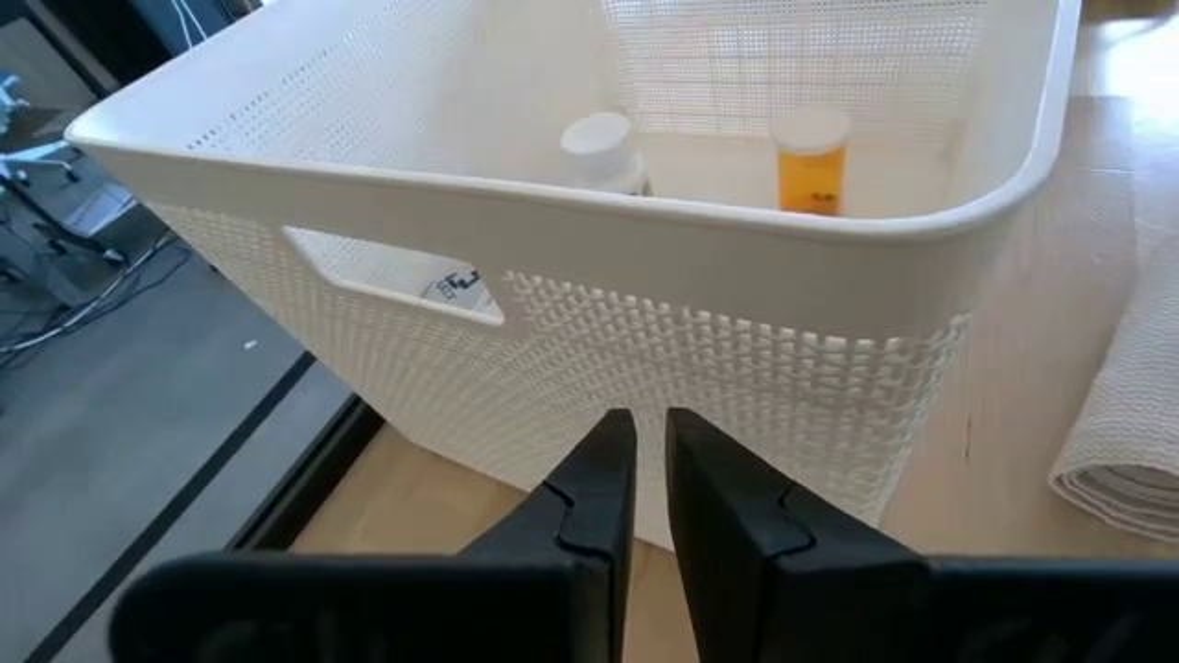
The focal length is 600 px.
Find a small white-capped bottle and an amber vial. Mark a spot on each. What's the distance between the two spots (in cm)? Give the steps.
Small white-capped bottle: pixel (603, 157), depth ≈ 33.9 cm
Amber vial: pixel (804, 155), depth ≈ 35.5 cm
Difference in the image plane ≈ 12.0 cm
Depth difference = 35.5 - 33.9 = 1.6 cm
Total distance = √(difference in the image plane² + depth difference²) = √(12.0² + 1.6²) = 12.1 cm
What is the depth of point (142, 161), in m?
0.17
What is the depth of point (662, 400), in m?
0.16
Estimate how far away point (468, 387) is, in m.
0.21
